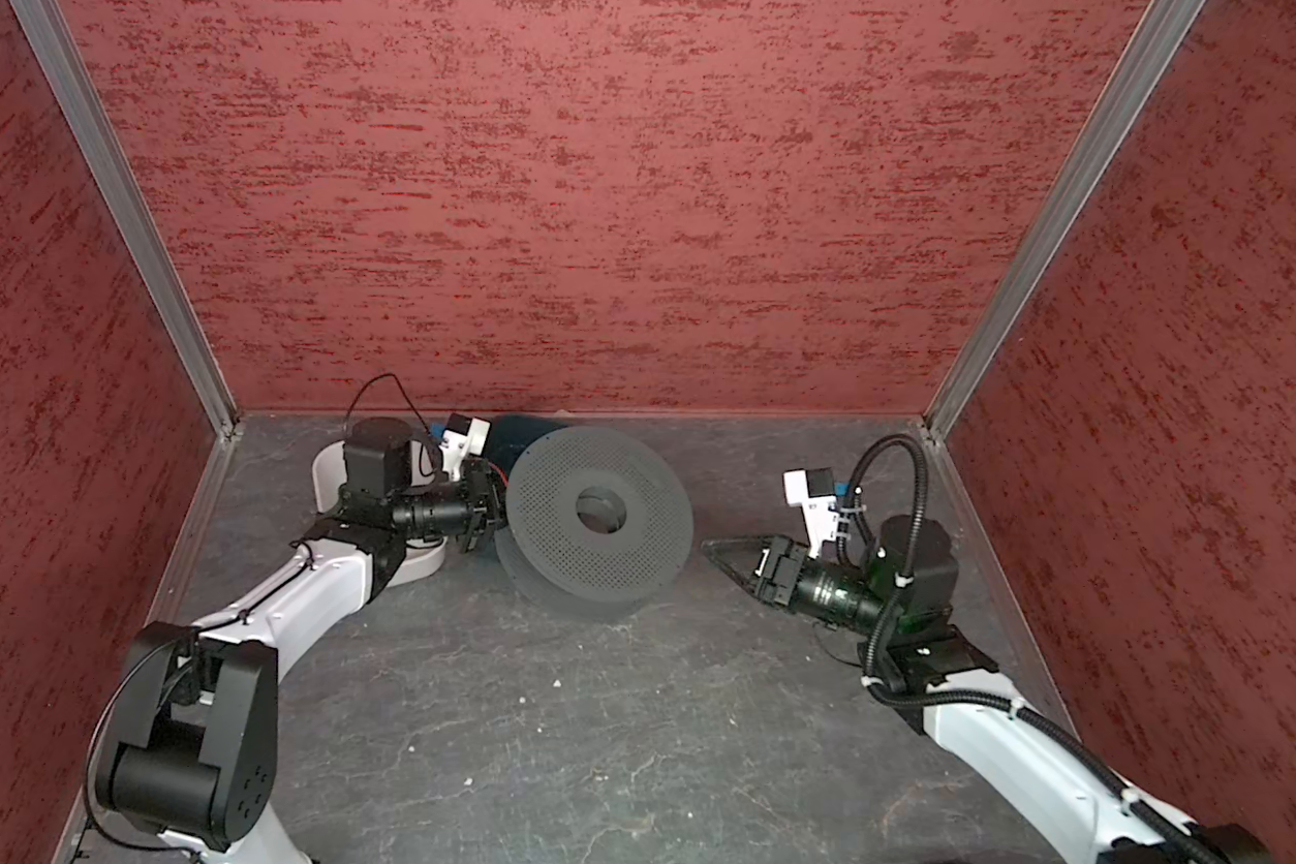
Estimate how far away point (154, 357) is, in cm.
107.5
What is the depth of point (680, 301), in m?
1.08
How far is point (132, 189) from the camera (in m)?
0.96
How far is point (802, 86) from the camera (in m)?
0.85
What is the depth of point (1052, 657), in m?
1.01
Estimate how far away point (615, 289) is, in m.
1.07
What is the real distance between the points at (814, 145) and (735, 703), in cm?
69.0
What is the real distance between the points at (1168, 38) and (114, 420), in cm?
129.9
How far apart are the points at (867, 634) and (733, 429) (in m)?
0.58
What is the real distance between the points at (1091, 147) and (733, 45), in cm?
45.7
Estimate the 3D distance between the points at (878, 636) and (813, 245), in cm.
59.6
